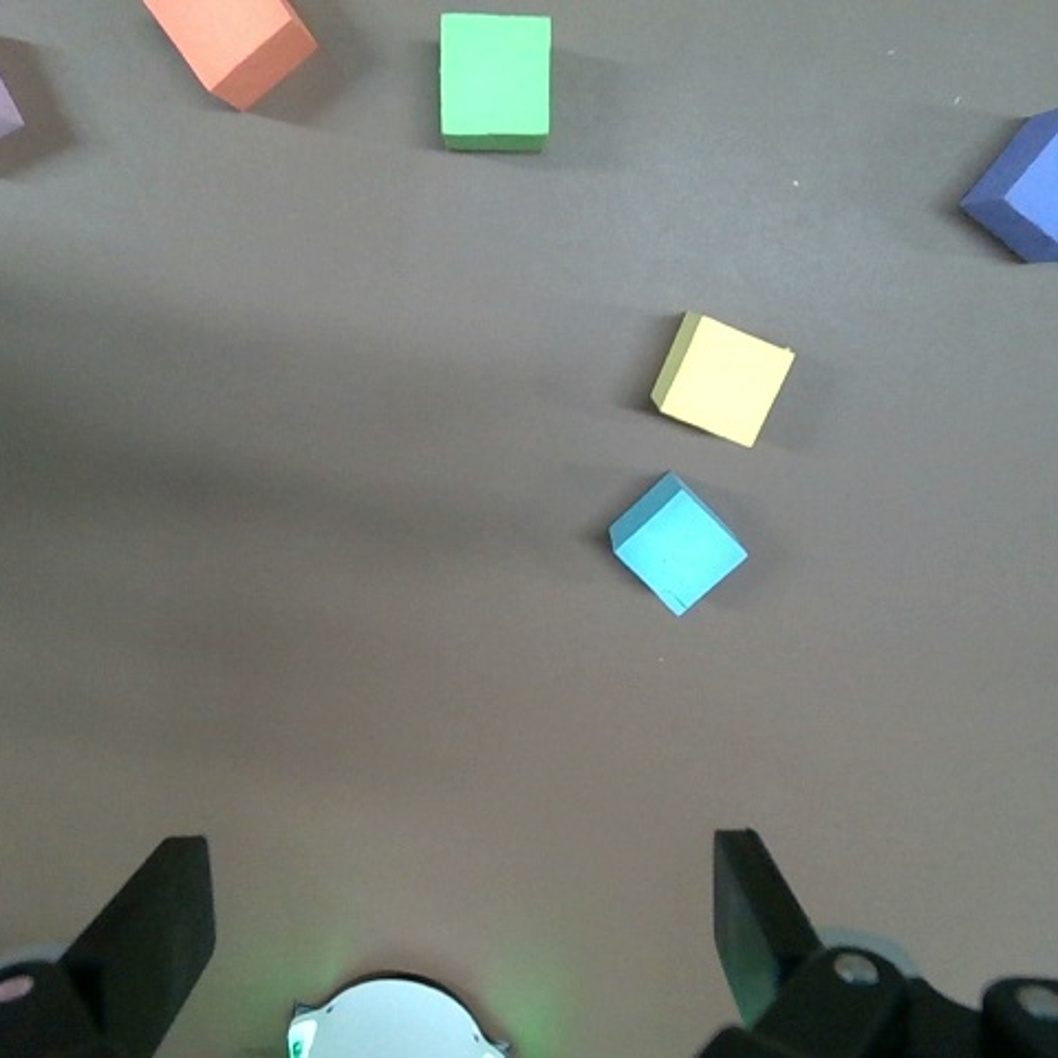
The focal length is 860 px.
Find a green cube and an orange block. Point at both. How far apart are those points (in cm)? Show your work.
Green cube: at (494, 54), depth ≈ 45.9 cm
Orange block: at (243, 45), depth ≈ 46.5 cm
Gap across the image ≈ 13.9 cm
Depth gap = 46.5 - 45.9 = 0.6 cm
Straight-line distance = sqrt(gap across the image^2 + depth gap^2) = sqrt(13.9^2 + 0.6^2) = 13.9 cm
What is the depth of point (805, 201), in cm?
52.7
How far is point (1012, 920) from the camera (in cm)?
66.2
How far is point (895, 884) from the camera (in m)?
0.658
